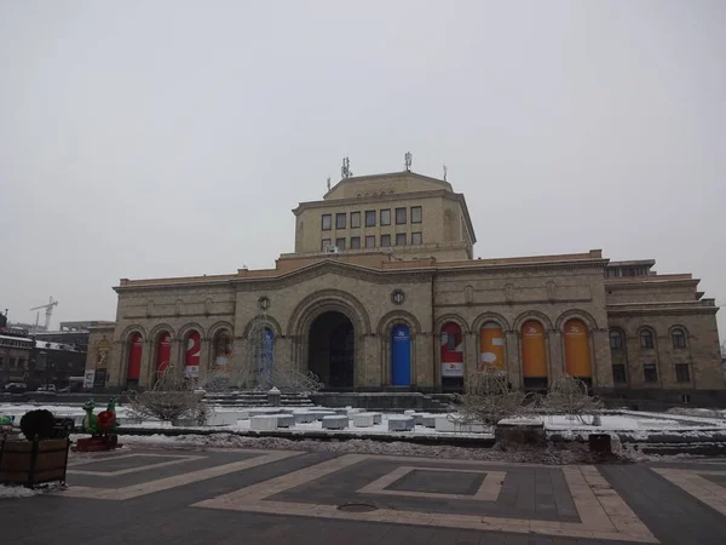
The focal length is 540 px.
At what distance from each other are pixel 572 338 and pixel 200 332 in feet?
97.2

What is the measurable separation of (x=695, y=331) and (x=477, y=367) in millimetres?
16294

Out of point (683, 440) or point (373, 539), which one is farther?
point (683, 440)

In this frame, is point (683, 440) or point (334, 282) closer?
point (683, 440)

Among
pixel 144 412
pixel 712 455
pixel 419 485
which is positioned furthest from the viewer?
pixel 144 412

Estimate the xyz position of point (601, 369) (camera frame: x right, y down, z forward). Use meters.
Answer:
(16.30, 6.64, 36.56)

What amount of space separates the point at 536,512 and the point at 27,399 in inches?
1714

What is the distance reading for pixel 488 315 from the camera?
129ft

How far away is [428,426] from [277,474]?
1120 cm

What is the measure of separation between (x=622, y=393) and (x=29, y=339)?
66.4 meters

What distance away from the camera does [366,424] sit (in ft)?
65.7

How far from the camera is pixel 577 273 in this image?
38.2 m

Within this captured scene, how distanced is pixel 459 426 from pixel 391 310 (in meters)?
22.8

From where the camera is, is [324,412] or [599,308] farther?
[599,308]

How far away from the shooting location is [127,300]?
158 feet

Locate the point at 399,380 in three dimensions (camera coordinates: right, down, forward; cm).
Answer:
(275, 808, 4000)

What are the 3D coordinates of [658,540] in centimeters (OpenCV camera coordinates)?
(335, 304, 607)

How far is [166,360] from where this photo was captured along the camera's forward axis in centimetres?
4603

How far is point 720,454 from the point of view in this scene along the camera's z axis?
13.3 metres

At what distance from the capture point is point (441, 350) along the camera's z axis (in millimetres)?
40062

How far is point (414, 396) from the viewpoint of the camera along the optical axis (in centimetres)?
3200

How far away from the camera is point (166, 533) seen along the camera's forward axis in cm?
617

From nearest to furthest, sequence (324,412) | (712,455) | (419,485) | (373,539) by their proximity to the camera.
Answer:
(373,539), (419,485), (712,455), (324,412)
